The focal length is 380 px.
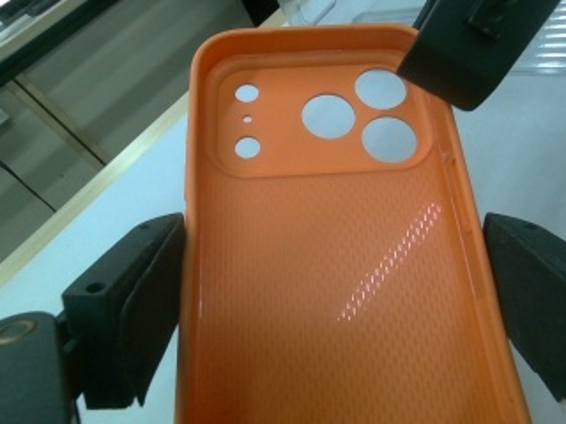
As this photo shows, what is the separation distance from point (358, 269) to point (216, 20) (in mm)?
1733

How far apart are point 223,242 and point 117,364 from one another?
0.035 metres

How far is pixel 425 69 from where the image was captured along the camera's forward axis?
88 millimetres

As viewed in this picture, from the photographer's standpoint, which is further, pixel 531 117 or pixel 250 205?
pixel 531 117

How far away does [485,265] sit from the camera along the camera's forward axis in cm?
8.1

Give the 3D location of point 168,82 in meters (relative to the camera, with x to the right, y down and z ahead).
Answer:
(-0.445, -0.509, 1.507)

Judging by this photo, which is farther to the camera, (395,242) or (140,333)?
(395,242)

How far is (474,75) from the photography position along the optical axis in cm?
8.5

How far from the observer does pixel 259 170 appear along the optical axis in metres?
0.097

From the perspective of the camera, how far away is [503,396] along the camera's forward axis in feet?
0.244

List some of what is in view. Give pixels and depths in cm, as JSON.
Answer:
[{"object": "case", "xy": [317, 246], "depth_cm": 8.9}]

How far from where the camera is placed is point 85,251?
1.047 ft

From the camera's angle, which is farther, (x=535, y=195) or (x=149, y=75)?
(x=149, y=75)

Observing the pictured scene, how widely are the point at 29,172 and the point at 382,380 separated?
144.8cm

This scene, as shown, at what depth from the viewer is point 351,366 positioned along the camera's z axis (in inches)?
3.11

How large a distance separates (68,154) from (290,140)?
4.711 ft

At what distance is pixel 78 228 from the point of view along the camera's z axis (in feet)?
1.144

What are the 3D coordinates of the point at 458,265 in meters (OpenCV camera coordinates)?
(0.040, 0.012, 0.086)
